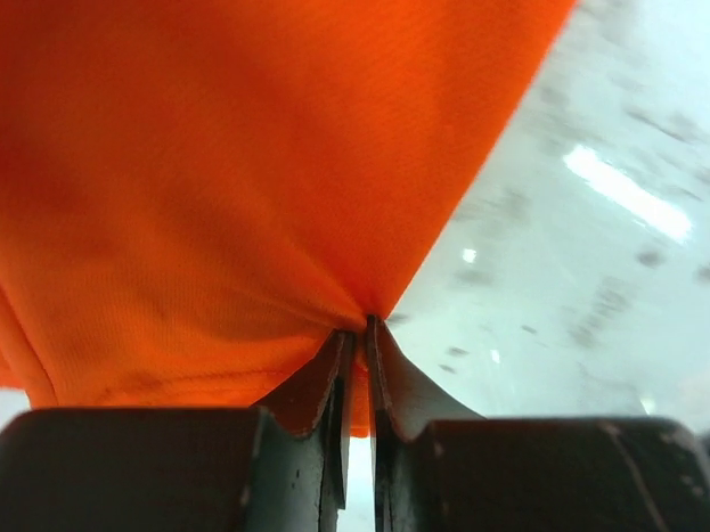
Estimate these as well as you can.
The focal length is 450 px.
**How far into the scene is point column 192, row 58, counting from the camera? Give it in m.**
0.103

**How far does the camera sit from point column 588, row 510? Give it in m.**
0.029

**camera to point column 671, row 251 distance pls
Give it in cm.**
13.4

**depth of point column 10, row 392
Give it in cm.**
17.9

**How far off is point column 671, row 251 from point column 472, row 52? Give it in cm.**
9.1

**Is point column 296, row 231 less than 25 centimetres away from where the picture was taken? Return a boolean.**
True

